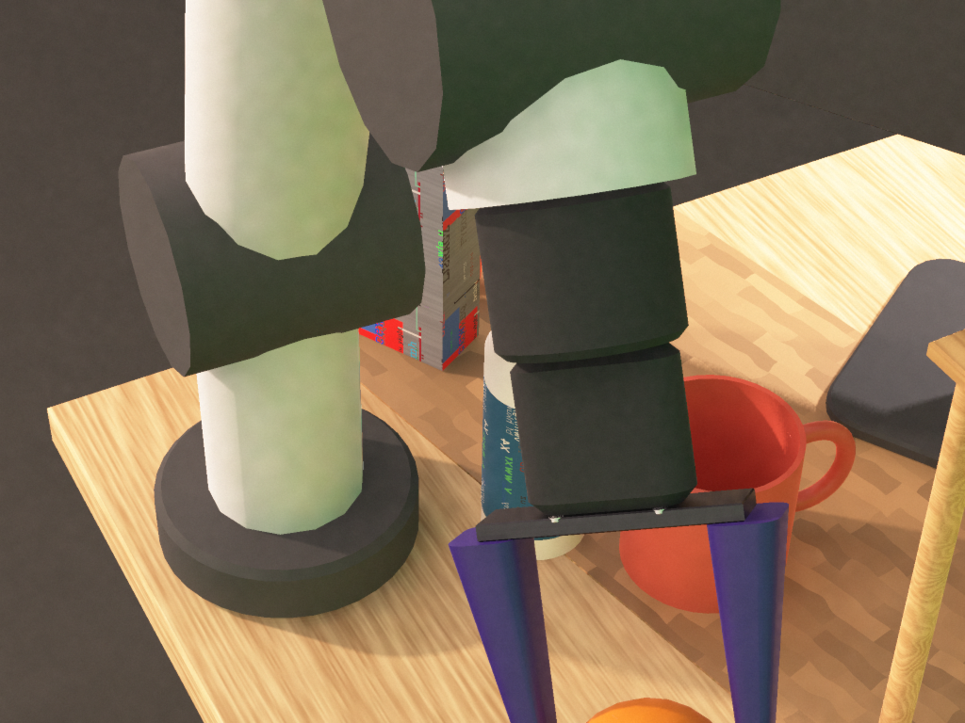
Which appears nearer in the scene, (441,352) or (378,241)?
(378,241)

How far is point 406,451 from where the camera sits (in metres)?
1.064

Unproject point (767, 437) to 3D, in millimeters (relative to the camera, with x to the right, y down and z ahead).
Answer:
(145, 39, 1041)

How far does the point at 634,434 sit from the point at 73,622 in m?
1.411

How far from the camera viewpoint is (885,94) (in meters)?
1.079

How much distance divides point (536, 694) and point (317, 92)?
0.271 metres

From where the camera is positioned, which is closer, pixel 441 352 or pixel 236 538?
pixel 236 538

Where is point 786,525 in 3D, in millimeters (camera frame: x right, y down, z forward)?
(96, 52, 646)

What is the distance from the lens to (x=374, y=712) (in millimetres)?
978

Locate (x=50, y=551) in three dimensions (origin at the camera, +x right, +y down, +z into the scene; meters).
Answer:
(-0.429, 0.189, 2.028)

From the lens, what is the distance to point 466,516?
107.6cm

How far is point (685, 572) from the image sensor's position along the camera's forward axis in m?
1.009

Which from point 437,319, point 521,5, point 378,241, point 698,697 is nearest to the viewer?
point 521,5

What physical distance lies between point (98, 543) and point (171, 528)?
41.19 inches

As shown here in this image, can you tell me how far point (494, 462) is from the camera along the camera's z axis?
101.9 centimetres

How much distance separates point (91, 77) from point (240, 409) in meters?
1.780

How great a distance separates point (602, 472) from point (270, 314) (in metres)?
0.296

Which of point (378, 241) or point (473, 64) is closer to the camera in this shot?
point (473, 64)

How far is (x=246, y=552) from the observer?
100.7 centimetres

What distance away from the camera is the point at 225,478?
1.006 metres

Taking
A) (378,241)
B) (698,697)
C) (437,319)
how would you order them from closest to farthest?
(378,241)
(698,697)
(437,319)

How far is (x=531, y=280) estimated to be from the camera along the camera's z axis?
2.038 feet

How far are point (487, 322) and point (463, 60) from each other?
0.614m
